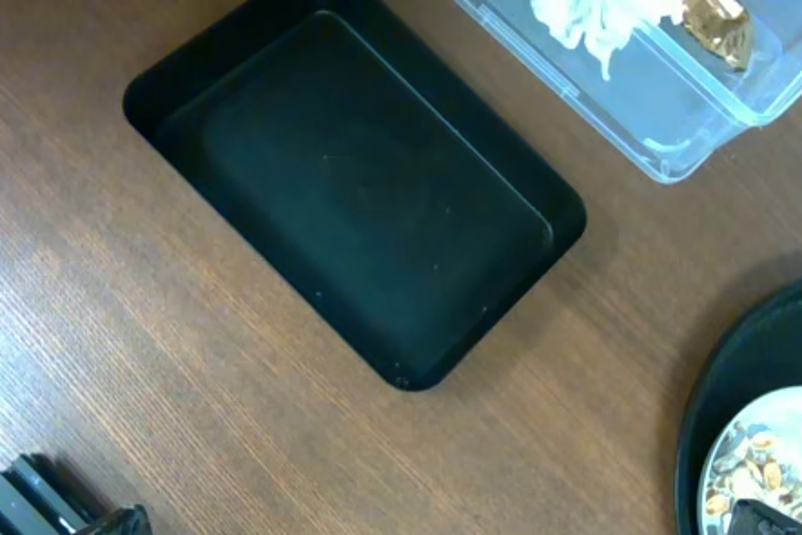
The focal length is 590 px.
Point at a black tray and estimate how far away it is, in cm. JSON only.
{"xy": [338, 144], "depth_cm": 42.1}
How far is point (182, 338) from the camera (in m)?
0.376
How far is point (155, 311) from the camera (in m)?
0.377
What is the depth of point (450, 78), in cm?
42.9
